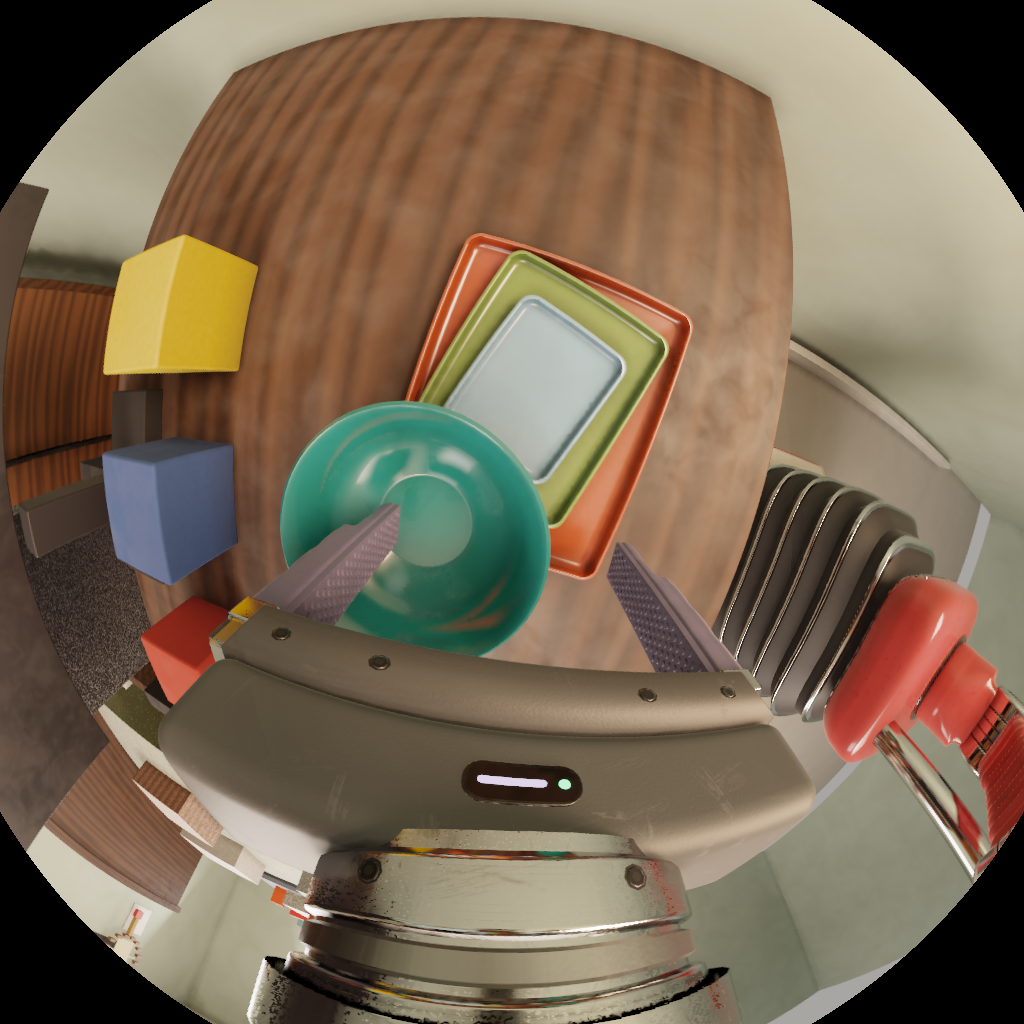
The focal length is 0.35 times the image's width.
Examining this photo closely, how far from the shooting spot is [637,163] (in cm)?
16.9

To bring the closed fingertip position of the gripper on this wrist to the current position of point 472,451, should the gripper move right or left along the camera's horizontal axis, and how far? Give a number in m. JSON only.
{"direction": "left", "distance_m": 0.019}

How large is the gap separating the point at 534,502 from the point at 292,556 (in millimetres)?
140

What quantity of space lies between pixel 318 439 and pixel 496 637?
0.14m

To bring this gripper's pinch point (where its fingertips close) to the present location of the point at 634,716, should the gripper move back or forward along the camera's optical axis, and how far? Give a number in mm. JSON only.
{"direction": "back", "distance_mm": 145}

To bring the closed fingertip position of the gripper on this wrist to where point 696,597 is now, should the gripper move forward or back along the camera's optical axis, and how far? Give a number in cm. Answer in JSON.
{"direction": "forward", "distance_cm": 6.2}

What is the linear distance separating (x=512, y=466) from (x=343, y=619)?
0.14 meters

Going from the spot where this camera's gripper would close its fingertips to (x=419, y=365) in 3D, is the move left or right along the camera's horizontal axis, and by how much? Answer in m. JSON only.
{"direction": "left", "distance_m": 0.055}

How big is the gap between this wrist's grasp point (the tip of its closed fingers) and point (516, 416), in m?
0.08

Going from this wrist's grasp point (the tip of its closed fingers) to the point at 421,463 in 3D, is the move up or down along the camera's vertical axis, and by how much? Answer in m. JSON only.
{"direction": "up", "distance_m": 0.048}

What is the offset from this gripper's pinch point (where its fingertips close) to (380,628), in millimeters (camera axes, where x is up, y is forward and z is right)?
(-56, 1, -80)

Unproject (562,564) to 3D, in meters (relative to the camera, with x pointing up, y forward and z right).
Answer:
(-0.038, 0.253, 0.036)

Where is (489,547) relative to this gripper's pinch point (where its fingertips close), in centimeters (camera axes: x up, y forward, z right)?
(-0.4, 1.6, -1.1)

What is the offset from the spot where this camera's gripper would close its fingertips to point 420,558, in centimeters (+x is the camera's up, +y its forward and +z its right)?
(-1.3, 2.5, -5.8)

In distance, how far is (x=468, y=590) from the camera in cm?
22.8

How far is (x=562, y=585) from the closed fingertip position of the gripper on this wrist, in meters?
0.08

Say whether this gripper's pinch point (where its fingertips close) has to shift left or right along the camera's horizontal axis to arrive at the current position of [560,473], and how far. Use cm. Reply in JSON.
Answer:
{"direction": "right", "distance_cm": 3.5}

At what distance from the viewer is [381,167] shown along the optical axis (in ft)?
0.56

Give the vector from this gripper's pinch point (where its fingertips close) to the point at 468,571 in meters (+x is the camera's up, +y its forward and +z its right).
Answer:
(-0.021, 0.022, -0.025)

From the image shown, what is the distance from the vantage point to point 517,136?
16.3 cm
